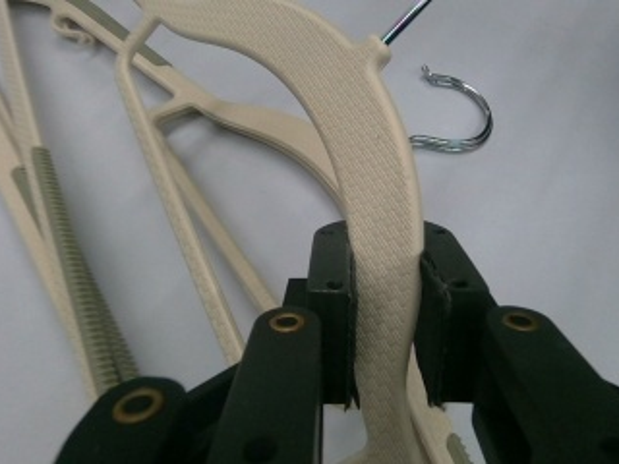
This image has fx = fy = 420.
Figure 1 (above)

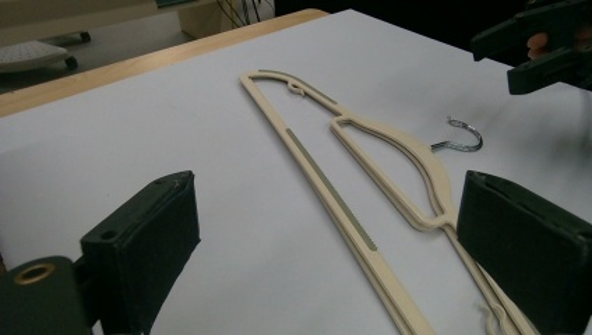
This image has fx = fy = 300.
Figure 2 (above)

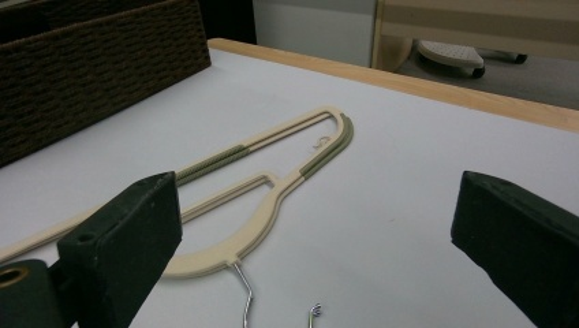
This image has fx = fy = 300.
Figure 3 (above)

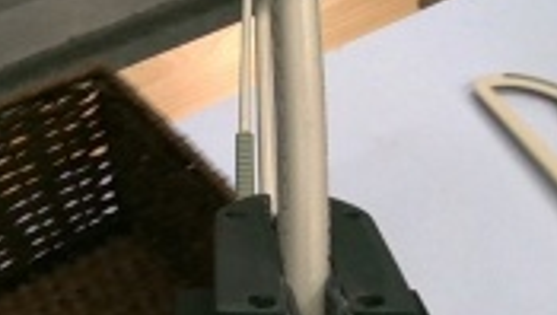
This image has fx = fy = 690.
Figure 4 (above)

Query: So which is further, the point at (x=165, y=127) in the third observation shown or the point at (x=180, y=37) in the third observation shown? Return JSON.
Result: {"value": "point at (x=180, y=37) in the third observation shown"}
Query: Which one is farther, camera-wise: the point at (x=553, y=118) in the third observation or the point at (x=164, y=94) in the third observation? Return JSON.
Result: {"value": "point at (x=164, y=94) in the third observation"}
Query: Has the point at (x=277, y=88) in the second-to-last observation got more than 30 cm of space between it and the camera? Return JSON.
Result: {"value": true}
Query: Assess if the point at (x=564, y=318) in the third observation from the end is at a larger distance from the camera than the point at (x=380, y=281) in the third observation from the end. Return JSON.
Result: {"value": false}
